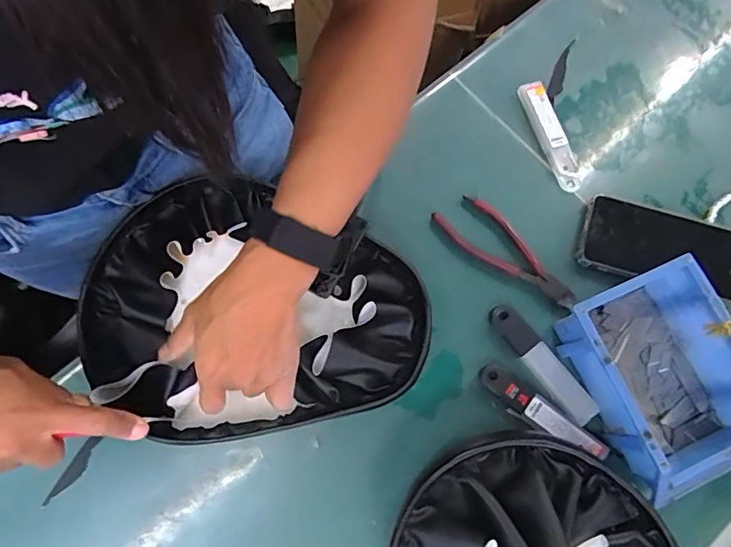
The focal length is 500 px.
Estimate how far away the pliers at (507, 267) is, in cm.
49.0
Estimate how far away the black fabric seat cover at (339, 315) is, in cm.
40.5
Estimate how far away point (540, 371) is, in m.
0.459
